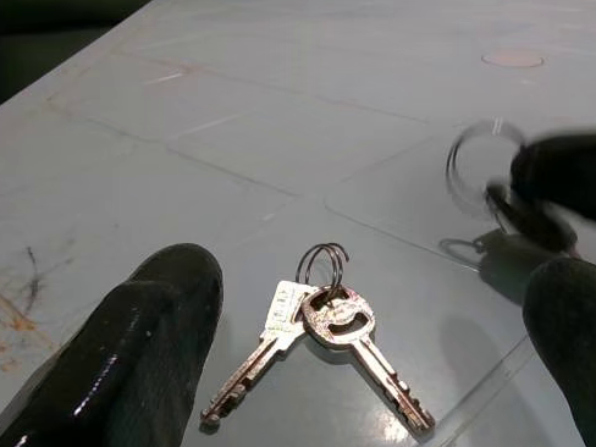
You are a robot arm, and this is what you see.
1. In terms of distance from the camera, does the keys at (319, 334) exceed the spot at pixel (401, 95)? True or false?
False
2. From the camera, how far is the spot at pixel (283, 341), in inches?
Approximately 5.6 inches.
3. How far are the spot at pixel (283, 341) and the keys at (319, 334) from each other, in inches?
It comes to 0.4 inches.
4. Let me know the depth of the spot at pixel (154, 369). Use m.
0.070 meters.
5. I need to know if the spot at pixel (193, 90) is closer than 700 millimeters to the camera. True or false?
True
